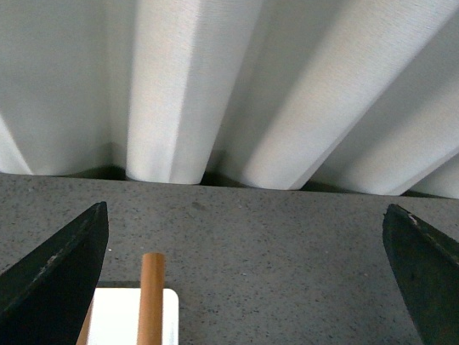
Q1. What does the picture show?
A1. Two dark gripper fingers are over a dark grey speckled surface, with a brown stick-like object over a white item and pale folded curtain-like material behind.

Q2. Depth estimate for the rod at (x=151, y=298), please. Reply in plain English.
A2. It's roughly 201 millimeters from the lens.

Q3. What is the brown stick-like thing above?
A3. A white flat object

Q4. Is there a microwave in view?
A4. No, there is no microwave in view.

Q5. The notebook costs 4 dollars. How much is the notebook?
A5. The notebook costs 4 dollars.

Q6. sideways and vertical correction to aim the gripper at the rod at (x=151, y=298)? Reply in plain English.
A6. Translate 45 millimeters to the left and 110 millimeters down.

